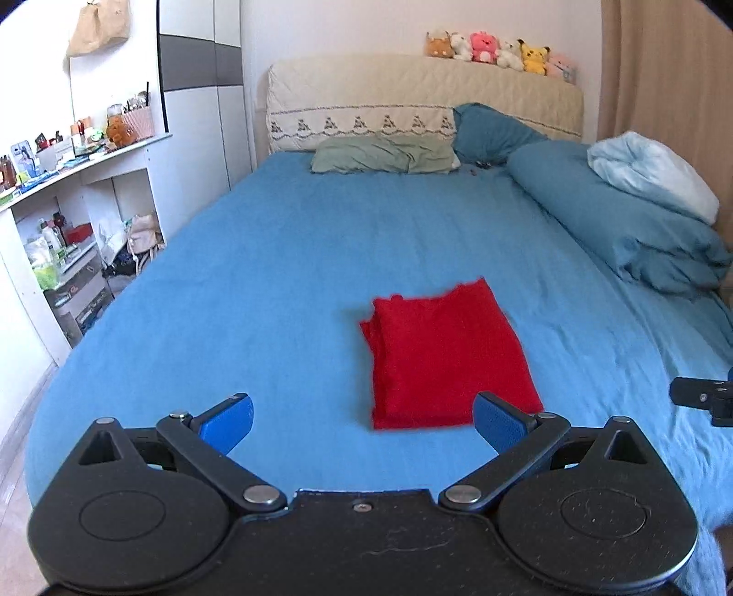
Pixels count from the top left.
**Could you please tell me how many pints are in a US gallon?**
8 pints

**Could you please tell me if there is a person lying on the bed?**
No, there isn't.

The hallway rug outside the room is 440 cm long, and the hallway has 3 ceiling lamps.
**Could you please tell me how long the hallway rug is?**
440 cm

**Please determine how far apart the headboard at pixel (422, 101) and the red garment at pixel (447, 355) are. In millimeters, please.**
1575 mm

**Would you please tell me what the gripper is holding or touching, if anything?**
The gripper isn't holding or touching anything.

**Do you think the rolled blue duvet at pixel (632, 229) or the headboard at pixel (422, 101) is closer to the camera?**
The rolled blue duvet

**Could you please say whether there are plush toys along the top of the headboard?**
Yes, there are.

